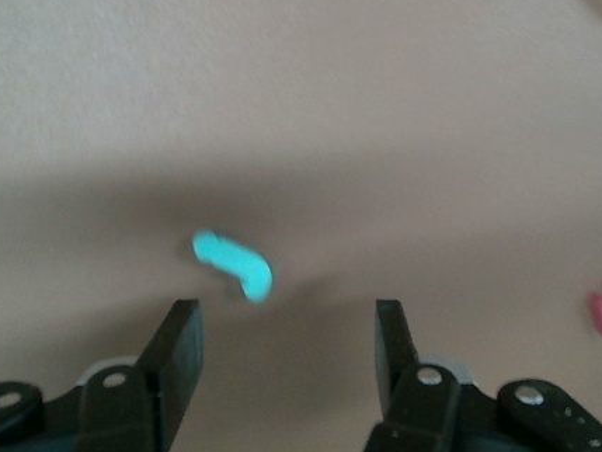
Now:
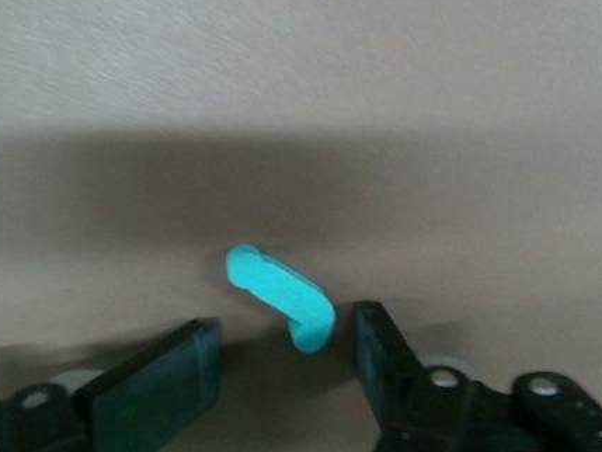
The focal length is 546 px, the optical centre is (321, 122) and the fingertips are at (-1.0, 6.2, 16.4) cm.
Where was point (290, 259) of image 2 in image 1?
[237, 237]
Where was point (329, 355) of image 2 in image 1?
[271, 303]
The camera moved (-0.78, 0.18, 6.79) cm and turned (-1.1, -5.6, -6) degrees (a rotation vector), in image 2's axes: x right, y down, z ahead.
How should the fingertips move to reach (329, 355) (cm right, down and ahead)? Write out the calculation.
Match in image 1: (271, 303)
Lens distortion: small
With the camera's turn undone = (271, 303) rotated by (1.1, 5.6, 6) degrees = (307, 287)
Disparity in y = 287 − 355 = -68 px
Pixels from centre = 287 − 122 = 165 px
Depth = (focal length × move down − pixels from centre × move ahead) / disparity = (546 × 0.18 − 165 × 6.79) / (-68) = (98.28 − 1120.35) / (-68) = -1022.07 / (-68) = 15.0 cm
Right of the camera = (x − centre x) × depth / focal length = (329 − 321) × 15.0 / 546 = 0.2 cm
Down from the camera = (y − centre y) × depth / focal length = (355 − 122) × 15.0 / 546 = 6.4 cm
Offset = (right, down, depth) − fingertips = (0.2, 6.4, 15.0) − (-1.0, 6.2, 16.4) = (1.2, 0.2, -1.4) cm
If I closed now, would that point be between the fingertips? yes
